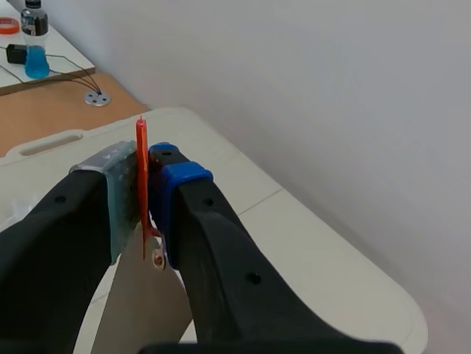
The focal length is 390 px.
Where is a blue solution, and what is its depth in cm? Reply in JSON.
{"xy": [36, 65], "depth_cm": 109.6}
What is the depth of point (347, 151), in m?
0.683
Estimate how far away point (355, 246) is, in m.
0.730
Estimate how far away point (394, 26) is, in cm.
56.1
